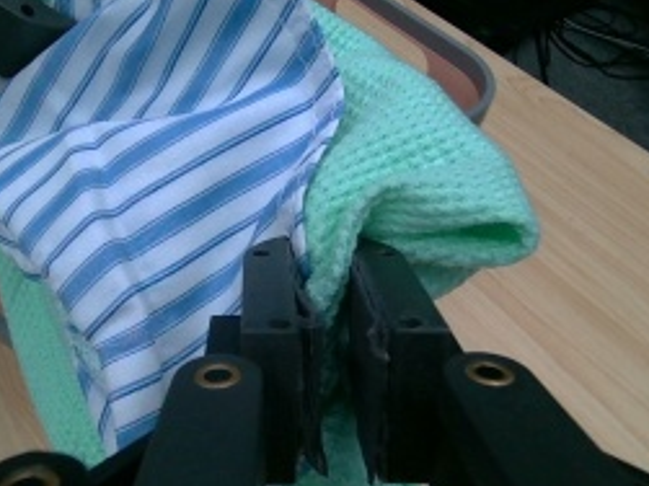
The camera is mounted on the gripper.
Q1. I'd like the distance from the camera to the spot at (523, 68).
Options: 52.3 centimetres | 288.2 centimetres | 163.1 centimetres | 92.3 centimetres
A1. 163.1 centimetres

Q2. I'd like the distance from the camera to the spot at (422, 249).
Options: 20.4 centimetres | 9.9 centimetres | 85.9 centimetres | 41.8 centimetres
A2. 9.9 centimetres

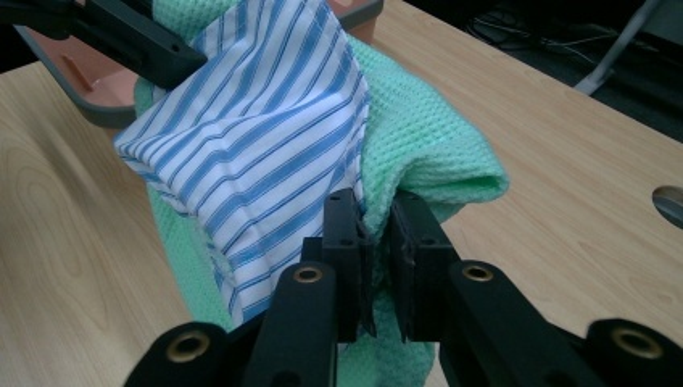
Q3. I'd like the distance from the camera to the spot at (426, 168).
Options: 1.2 centimetres | 2.4 centimetres | 4.7 centimetres | 9.2 centimetres
A3. 9.2 centimetres

Q4. I'd like the distance from the camera to the spot at (116, 165).
Options: 104.7 centimetres | 15.9 centimetres | 29.8 centimetres | 55.8 centimetres
A4. 29.8 centimetres

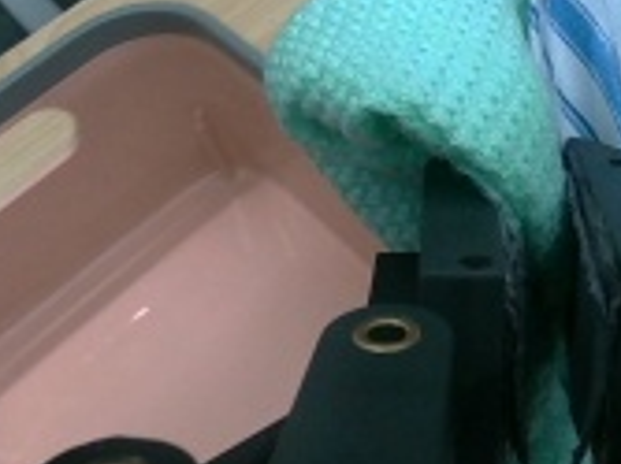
Q5. I'd like the distance from the camera to the spot at (399, 350).
Options: 3.6 centimetres | 1.8 centimetres | 7.3 centimetres
A5. 7.3 centimetres

Q6. I'd like the distance from the camera to the spot at (574, 254).
Options: 9.5 centimetres | 4.5 centimetres
A6. 9.5 centimetres

